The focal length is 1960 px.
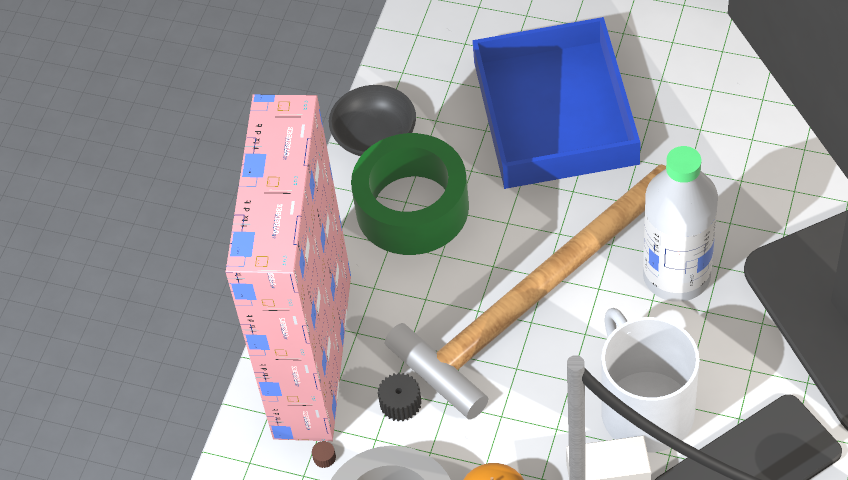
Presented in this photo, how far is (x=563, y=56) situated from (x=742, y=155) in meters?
0.215

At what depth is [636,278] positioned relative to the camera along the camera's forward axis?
183.9 centimetres

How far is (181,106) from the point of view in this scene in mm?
3002

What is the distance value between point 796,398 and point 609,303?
196 mm

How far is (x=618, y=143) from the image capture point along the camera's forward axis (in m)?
1.885

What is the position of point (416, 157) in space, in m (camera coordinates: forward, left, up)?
(1.898, 0.007, 0.080)

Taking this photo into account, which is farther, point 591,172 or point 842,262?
point 591,172

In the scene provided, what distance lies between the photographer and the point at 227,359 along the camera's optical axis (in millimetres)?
2739

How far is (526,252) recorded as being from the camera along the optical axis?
1.865 meters

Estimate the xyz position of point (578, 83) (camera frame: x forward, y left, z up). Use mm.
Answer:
(1972, -156, 158)

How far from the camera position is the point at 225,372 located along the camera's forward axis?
8.947 ft

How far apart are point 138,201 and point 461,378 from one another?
1244 millimetres

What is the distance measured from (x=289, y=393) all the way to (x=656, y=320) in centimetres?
32.5

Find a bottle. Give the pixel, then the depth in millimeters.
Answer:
(679,228), 1723 millimeters

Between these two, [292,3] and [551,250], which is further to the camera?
[292,3]

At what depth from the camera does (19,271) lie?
9.349ft

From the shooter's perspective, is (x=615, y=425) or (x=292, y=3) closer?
(x=615, y=425)

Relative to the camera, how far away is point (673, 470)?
5.623 feet
